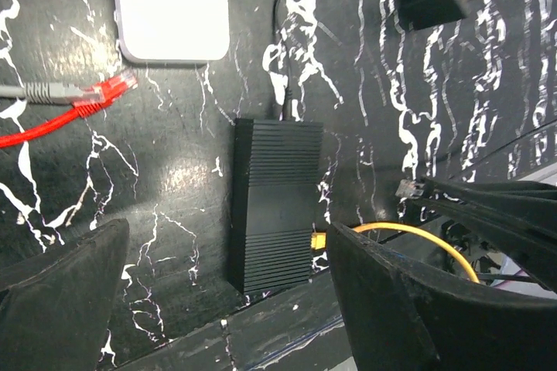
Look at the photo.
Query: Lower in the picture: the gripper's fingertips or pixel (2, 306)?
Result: Pixel (2, 306)
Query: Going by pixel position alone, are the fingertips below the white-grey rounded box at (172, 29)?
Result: Yes
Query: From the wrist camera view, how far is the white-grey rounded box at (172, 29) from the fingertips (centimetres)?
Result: About 13.8cm
